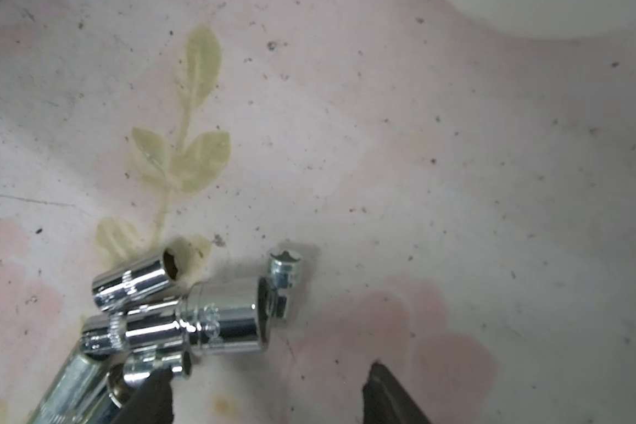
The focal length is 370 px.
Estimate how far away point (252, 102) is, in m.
0.122
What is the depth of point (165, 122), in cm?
12.7
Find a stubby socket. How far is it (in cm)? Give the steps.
Position in the image: (139, 280)
Endpoints: (94, 299), (177, 265)
Size in pixels = √((177 - 94)² + (299 - 265)²) = 90 px
Real size ≈ 2.7 cm
Distance = focal length · real size / size in pixels = 370 · 2.7 / 90 = 11.1 cm
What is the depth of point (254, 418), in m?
0.118
